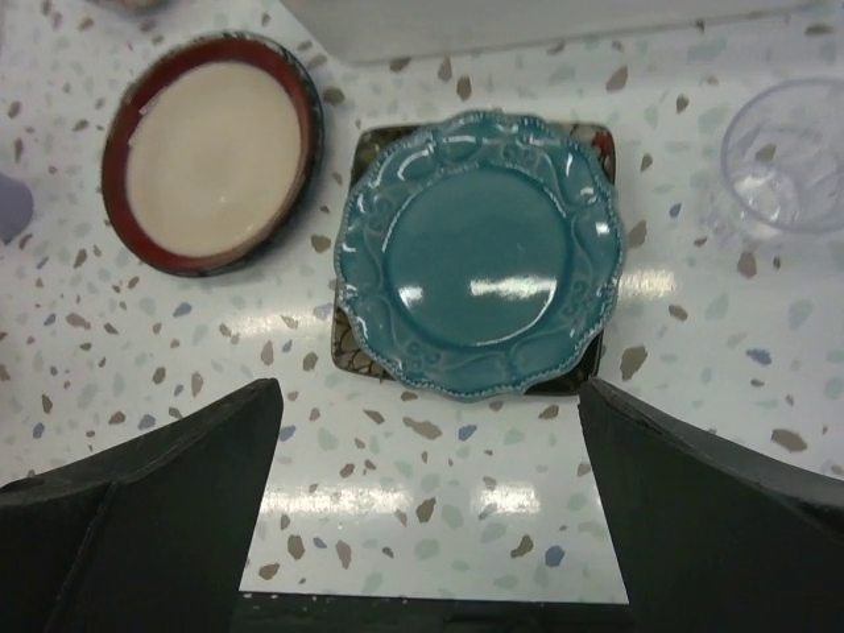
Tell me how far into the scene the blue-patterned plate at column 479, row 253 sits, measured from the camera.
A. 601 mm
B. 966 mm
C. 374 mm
C
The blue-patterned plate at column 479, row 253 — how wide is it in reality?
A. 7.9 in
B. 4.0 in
A
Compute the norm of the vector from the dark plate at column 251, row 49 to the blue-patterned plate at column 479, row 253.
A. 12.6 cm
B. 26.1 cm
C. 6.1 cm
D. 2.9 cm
B
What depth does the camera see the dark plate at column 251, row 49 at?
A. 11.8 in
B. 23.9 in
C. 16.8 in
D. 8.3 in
C
